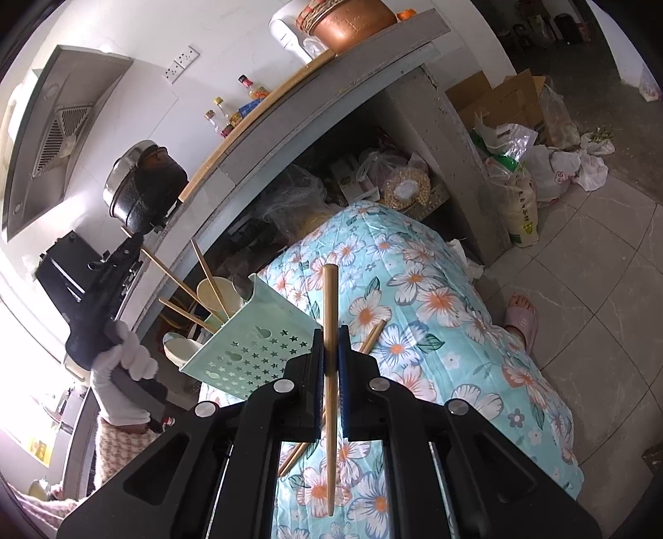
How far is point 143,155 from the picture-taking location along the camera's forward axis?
20.55 inches

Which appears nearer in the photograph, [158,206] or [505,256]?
[158,206]

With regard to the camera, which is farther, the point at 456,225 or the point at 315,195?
the point at 456,225

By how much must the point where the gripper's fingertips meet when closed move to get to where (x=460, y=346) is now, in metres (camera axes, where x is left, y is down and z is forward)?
(-0.124, 0.033, 0.083)

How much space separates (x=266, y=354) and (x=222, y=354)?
57 mm

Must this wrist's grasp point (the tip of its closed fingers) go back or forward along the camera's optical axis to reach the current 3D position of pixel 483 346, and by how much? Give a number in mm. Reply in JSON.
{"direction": "forward", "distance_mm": 79}

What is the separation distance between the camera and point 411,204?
64.0cm

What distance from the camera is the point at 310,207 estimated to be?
2.341ft

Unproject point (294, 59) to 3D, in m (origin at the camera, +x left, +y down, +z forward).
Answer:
(0.133, -0.852, 0.740)

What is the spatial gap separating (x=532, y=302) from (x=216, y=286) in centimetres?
80.3

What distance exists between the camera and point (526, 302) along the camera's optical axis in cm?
57.5

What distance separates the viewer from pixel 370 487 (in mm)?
175

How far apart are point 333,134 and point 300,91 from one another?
53.0cm

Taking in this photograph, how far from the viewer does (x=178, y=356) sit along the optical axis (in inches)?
12.33

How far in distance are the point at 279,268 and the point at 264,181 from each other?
19.5 cm

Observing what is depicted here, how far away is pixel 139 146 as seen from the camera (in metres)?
0.55

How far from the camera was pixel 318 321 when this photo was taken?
39.0 cm

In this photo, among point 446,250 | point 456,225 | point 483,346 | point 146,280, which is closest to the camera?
point 483,346

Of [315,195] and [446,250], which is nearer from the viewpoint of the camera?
[446,250]

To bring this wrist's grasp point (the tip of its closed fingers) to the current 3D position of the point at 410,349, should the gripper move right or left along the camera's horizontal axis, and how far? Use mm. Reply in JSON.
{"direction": "right", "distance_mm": 85}

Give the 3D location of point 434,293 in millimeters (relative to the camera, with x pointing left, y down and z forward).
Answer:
(-123, 23, 279)

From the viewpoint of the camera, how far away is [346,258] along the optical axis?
42.5cm

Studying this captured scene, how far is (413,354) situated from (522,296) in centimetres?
60.9

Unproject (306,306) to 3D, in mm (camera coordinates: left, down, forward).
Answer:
(38, 54, 426)

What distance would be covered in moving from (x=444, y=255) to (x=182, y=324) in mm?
1264

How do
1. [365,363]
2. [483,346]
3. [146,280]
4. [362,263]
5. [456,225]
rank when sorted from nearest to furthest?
1. [365,363]
2. [483,346]
3. [362,263]
4. [146,280]
5. [456,225]

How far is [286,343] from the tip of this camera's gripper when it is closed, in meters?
0.19
